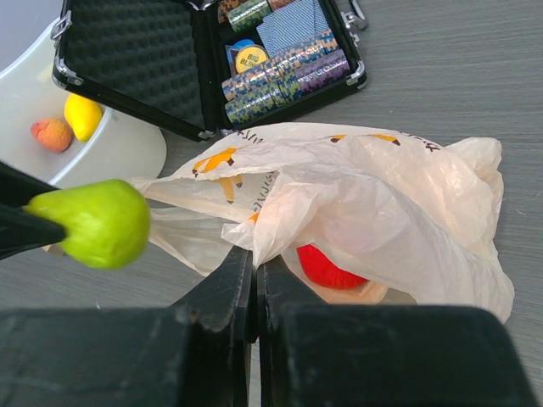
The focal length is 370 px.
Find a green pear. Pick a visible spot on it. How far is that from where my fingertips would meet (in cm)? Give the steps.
Where the fingertips would meet: at (254, 246), depth ≈ 14.9 cm
Green pear: at (101, 209), depth ≈ 27.3 cm
Forward = object depth - fingertip depth = 27.3 - 14.9 = 12.4 cm
Right of the fingertips ≈ -11.7 cm
Down from the fingertips ≈ -1.3 cm
Distance = √(forward² + right² + down²) = √(12.4² + (-11.7)² + (-1.3)²) = 17.1 cm
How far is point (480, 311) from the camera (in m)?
0.035
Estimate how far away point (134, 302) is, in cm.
51.1
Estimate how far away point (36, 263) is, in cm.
63.4
